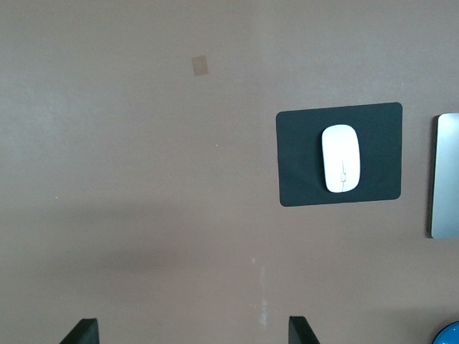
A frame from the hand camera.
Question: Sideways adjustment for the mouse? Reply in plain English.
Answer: I'd say 21.4 centimeters to the right.

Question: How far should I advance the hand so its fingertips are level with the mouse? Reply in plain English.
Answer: About 36.8 centimeters.

